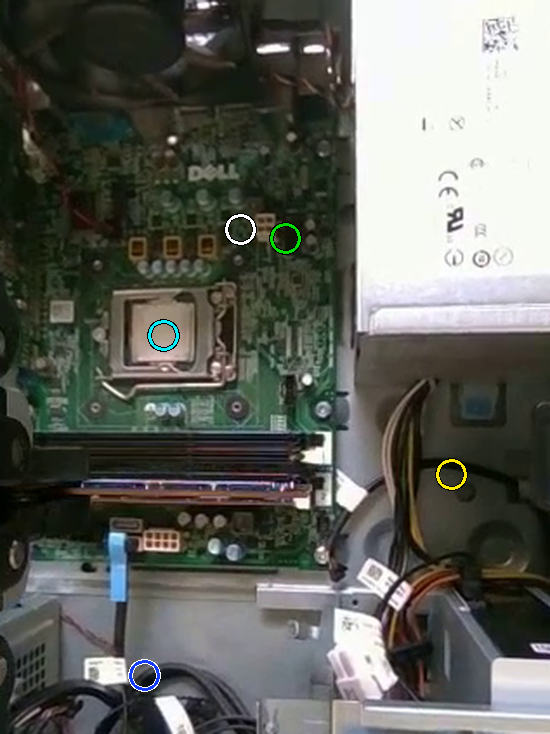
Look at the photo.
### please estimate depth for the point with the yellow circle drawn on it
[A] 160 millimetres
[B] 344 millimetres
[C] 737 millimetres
[B]

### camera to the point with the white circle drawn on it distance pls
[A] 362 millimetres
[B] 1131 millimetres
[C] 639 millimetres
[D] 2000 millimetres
[A]

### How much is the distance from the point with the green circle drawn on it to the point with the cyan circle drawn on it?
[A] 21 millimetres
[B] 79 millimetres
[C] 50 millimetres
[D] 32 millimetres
[B]

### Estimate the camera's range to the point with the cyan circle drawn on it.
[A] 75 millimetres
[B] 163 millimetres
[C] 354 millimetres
[C]

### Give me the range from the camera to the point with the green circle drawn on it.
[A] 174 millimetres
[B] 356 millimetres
[B]

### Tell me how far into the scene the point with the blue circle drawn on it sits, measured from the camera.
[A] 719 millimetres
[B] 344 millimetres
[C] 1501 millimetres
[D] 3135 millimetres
[B]

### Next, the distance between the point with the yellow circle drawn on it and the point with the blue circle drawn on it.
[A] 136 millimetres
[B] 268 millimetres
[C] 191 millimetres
[C]

